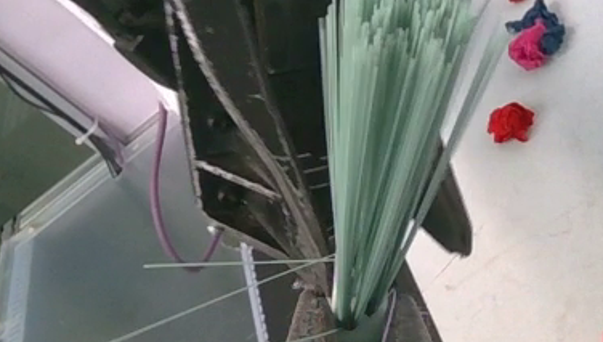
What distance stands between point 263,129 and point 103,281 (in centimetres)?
66.1

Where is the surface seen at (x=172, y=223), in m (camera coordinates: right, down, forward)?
(-0.146, 0.063, 0.818)

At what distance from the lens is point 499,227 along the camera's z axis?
1.759ft

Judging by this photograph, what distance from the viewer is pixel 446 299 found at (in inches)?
20.77

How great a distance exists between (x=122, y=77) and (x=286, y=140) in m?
0.761

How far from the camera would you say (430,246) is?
568 mm

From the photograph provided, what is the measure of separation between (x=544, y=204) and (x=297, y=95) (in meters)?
0.319

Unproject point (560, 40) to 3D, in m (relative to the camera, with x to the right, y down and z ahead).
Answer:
(0.232, -0.116, 0.608)

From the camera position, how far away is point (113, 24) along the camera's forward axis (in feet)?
1.268

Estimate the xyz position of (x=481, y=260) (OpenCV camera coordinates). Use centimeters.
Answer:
(14.2, 7.0, 52.8)

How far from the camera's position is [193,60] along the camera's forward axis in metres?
0.247

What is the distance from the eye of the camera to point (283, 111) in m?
0.270

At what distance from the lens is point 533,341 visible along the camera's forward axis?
461 mm

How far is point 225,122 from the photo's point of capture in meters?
0.257

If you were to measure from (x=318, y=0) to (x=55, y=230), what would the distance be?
817mm

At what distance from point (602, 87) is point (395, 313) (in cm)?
49.3

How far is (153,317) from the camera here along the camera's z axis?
73.7 centimetres

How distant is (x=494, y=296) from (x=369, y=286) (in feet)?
1.321
